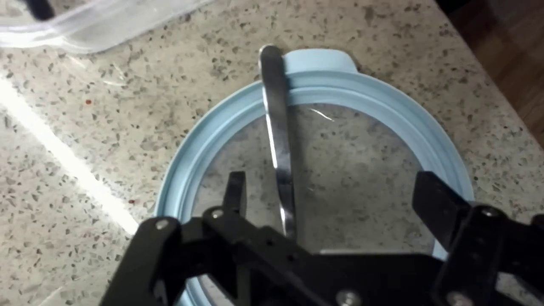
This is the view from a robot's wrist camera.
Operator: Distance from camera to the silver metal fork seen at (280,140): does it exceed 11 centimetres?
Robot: yes
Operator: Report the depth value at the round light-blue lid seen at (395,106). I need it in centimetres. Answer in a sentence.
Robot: The distance between the lens and the round light-blue lid seen at (395,106) is 18.4 centimetres.
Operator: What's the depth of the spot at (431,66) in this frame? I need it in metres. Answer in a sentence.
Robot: In camera coordinates, the spot at (431,66) has a depth of 0.198 metres.
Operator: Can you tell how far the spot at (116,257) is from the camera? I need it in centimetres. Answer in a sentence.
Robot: From the viewpoint of this photo, the spot at (116,257) is 17.7 centimetres away.
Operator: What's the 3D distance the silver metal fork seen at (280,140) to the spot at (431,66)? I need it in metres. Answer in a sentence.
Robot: Going straight from the silver metal fork seen at (280,140) to the spot at (431,66) covers 0.110 metres.
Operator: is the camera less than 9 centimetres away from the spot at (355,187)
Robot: no
